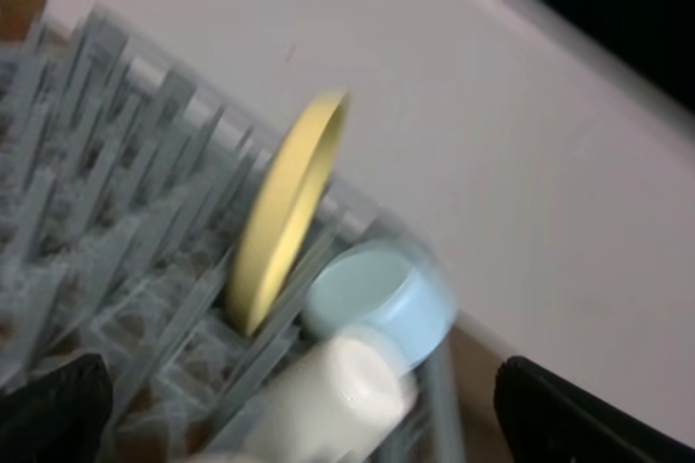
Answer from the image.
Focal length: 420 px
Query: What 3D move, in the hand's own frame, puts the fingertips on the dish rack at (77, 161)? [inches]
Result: 7 in left, 1 in down and 11 in forward
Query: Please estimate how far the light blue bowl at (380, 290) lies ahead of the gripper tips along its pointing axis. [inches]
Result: Roughly 8 in
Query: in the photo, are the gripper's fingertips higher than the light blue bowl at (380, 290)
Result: No
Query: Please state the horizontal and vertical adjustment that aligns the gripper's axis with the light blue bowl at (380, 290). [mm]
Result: 62 mm right and 106 mm down
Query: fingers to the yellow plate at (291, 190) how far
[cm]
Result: Roughly 15 cm
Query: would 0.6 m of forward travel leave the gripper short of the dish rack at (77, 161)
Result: No
